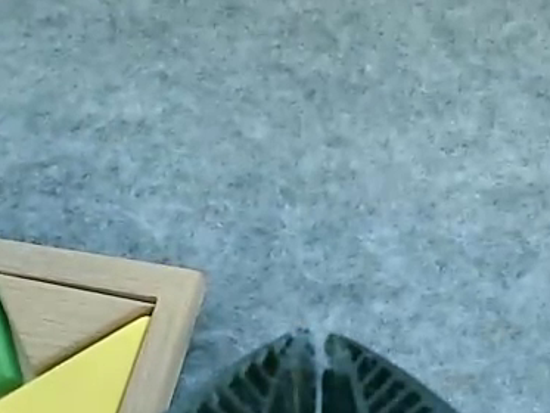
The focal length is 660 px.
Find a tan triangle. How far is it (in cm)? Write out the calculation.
Location: (55, 320)
Edge pixels: (58, 362), (72, 288)
Apparent size = √((72 - 58)² + (362 - 288)²) = 75 px
Real size ≈ 2.0 cm
Depth = focal length × real size / apparent size = 660 × 2.0 / 75 = 17.6 cm
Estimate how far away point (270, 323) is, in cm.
18.7
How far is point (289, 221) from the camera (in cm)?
20.4
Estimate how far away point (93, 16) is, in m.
0.25
